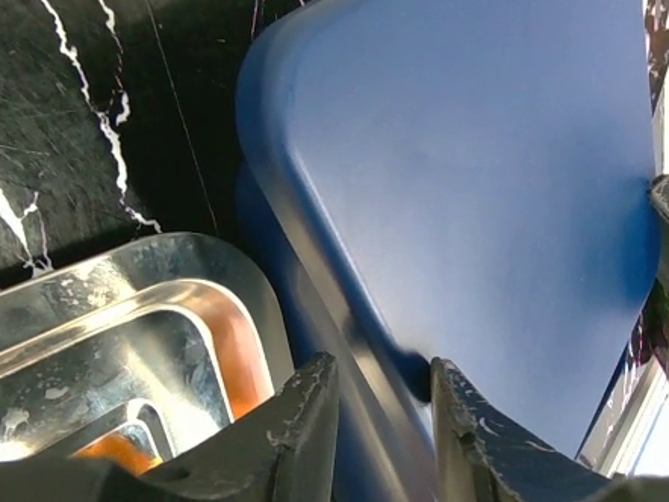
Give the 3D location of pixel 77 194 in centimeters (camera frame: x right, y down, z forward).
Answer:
(-5.9, -1.3, 14.4)

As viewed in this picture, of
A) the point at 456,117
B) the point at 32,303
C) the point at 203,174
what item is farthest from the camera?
the point at 203,174

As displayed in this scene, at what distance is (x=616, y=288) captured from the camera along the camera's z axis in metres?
0.23

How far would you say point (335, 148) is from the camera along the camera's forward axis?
0.12 metres

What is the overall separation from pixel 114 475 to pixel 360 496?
6.81 inches

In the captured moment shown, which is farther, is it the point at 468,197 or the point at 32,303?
the point at 468,197

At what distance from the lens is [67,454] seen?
0.480 feet

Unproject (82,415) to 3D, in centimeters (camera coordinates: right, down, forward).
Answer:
(-6.2, 4.1, 14.9)

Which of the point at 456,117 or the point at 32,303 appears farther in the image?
the point at 456,117

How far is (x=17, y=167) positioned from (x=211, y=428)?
8.8 cm

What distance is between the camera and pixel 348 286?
12.9 centimetres

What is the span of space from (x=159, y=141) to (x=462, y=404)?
4.06 inches

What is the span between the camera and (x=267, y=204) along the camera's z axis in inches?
6.42

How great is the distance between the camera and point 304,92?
0.391 feet

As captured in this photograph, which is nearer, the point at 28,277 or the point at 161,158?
the point at 28,277

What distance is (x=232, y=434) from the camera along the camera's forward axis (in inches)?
3.64

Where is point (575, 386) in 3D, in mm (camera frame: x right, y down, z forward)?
(86, 48, 201)

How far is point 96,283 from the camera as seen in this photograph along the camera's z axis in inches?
5.39

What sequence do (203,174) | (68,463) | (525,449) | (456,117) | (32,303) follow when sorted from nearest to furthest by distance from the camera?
(68,463) → (525,449) → (32,303) → (456,117) → (203,174)

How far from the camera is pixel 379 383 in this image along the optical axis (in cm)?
14.1

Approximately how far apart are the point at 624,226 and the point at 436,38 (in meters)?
0.14

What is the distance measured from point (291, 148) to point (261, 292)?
0.215 feet

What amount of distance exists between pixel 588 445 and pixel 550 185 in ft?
1.24
